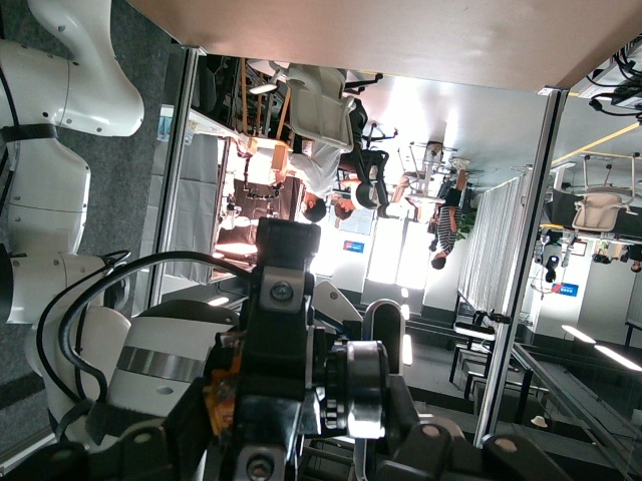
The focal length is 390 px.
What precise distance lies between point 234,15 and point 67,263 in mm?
817

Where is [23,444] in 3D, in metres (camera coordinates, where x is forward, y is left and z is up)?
(0.981, 0.764, -0.507)

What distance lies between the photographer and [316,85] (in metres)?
1.90

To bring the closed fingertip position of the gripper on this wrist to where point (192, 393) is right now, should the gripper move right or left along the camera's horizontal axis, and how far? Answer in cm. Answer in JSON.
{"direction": "left", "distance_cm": 3.7}

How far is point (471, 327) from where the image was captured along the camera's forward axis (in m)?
1.15

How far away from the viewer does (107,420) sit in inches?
11.00

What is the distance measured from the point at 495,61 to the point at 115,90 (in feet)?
3.01

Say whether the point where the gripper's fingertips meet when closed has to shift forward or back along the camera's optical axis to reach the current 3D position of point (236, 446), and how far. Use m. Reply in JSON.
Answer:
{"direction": "back", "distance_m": 0.041}

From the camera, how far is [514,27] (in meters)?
0.85

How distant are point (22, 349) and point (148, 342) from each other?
887 millimetres

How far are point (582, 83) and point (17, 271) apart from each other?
1332 millimetres

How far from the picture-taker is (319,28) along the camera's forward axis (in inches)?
40.33

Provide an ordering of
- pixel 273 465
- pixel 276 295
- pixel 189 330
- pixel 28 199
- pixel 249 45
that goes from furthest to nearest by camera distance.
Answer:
pixel 249 45 > pixel 28 199 > pixel 189 330 > pixel 276 295 > pixel 273 465

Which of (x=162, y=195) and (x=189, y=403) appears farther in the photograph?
(x=162, y=195)

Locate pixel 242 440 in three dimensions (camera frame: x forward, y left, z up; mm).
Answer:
(124, 26, -63)

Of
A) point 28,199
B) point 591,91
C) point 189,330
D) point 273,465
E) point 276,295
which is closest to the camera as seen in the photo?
point 273,465

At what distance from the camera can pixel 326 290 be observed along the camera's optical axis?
386mm

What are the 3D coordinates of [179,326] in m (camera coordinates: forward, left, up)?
(0.306, 0.115, -0.064)

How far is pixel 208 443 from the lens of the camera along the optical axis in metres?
0.15

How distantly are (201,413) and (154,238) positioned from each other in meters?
1.30

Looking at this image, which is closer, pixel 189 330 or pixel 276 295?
pixel 276 295

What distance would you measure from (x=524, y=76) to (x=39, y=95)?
1.13m

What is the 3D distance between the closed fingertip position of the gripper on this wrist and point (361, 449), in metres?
0.07

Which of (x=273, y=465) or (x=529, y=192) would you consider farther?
(x=529, y=192)

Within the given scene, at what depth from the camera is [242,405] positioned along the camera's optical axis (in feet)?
0.41

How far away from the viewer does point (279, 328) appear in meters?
0.14

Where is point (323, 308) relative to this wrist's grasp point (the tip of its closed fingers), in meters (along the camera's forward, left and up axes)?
(0.209, -0.009, 0.002)
